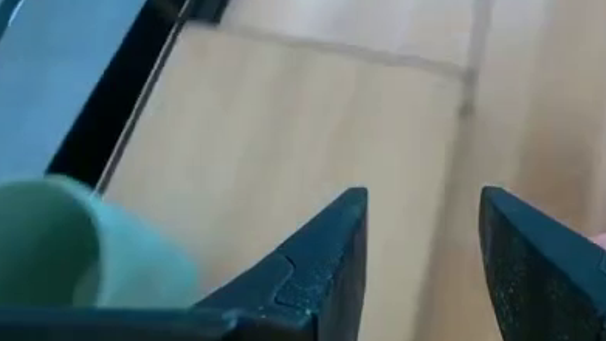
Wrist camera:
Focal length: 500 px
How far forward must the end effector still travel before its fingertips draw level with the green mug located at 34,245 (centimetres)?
8.3

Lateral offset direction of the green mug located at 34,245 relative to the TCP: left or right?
left

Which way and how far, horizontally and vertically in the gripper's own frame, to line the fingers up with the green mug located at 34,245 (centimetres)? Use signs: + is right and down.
(-15.5, 6.8)

